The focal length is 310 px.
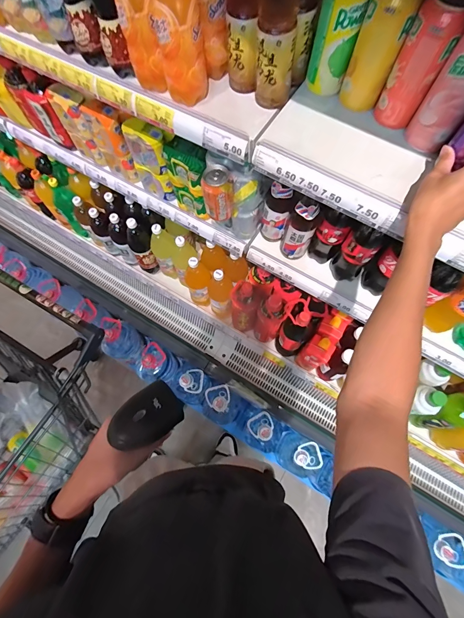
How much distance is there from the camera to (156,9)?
42.7cm

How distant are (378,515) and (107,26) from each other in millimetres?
752

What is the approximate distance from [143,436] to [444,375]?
859 millimetres

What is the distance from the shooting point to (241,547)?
28.0 cm

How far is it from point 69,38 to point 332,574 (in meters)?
0.859

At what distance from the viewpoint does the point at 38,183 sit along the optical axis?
42.89 inches

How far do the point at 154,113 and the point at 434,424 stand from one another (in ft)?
3.554

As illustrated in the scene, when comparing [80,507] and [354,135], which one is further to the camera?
[354,135]

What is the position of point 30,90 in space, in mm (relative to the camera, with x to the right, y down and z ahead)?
(-520, -566, 795)

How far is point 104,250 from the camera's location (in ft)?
4.206

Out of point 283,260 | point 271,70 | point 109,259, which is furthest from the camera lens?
point 109,259

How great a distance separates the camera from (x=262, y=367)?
1189mm

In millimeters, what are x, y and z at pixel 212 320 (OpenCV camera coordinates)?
(-75, 45, 1183)

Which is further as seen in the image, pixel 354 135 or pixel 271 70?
pixel 354 135

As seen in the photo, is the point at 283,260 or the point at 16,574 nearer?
the point at 16,574

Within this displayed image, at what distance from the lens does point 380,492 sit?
0.852 feet

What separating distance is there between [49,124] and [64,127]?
6.0 centimetres

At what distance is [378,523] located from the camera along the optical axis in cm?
23.8

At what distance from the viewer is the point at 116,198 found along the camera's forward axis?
1.120 m

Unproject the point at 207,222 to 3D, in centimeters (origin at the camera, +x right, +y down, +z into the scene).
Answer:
(-6.7, -24.0, 84.7)

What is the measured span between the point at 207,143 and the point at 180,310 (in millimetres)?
798

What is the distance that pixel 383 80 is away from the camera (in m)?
0.472

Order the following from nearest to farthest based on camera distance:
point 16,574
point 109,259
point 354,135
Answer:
1. point 16,574
2. point 354,135
3. point 109,259
